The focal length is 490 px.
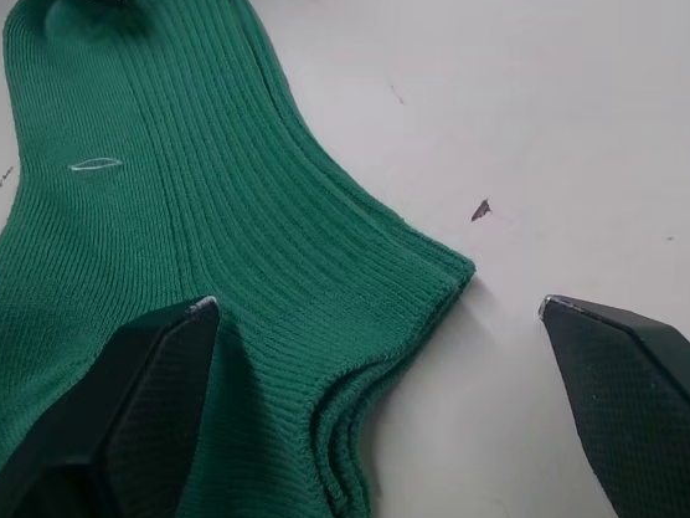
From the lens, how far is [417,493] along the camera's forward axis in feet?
0.304

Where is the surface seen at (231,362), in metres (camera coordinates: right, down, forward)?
(-0.023, 0.021, 0.099)

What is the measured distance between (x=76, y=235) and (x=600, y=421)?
0.401 feet

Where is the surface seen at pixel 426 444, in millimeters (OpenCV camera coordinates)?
(16, 37, 96)

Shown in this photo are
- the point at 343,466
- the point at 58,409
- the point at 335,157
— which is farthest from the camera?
the point at 335,157

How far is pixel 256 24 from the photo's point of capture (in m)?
0.145

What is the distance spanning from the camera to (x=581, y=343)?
8.3 cm

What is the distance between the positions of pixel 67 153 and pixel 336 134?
78mm

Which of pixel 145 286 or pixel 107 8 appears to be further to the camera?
pixel 107 8

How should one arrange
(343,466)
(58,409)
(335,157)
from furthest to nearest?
(335,157) → (343,466) → (58,409)

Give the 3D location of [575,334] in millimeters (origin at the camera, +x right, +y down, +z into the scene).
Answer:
(40, 13, 85)

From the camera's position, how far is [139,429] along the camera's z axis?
63 mm

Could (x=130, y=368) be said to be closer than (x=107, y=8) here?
Yes

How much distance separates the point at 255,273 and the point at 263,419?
1.28 inches

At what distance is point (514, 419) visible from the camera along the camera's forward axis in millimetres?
95

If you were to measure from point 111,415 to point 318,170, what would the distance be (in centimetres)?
7.3

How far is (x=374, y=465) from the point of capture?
3.77 inches

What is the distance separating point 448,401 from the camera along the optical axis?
0.323 feet

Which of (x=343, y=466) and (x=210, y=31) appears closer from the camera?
(x=343, y=466)

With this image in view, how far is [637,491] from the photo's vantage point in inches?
2.76

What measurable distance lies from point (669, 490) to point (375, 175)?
0.286 feet

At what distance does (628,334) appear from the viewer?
7.1 centimetres

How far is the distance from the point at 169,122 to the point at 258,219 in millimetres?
46
